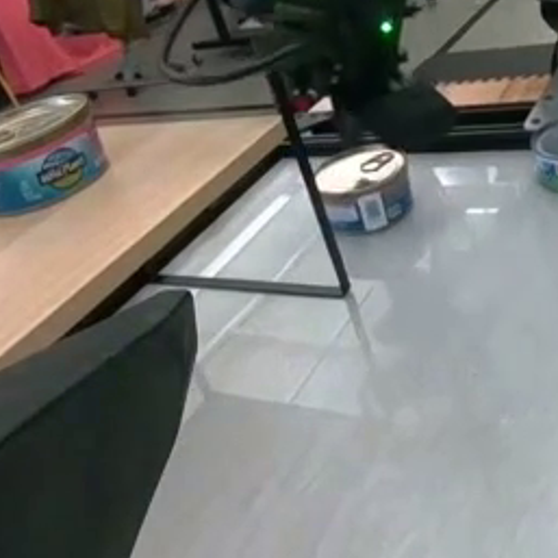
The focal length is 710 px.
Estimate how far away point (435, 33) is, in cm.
378.9
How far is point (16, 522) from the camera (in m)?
0.064
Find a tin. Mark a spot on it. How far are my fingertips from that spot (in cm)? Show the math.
Where the fingertips would meet: at (449, 319), depth: about 11.0 cm
Tin: at (363, 189), depth: about 58.0 cm
Forward = object depth - fingertip depth = 58.0 - 11.0 = 47.0 cm
Right of the fingertips: about -2.7 cm
Down from the fingertips: about -2.4 cm
Total distance = sqrt(forward^2 + right^2 + down^2) = sqrt(47.0^2 + (-2.7)^2 + (-2.4)^2) = 47.1 cm
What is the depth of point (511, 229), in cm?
54.4
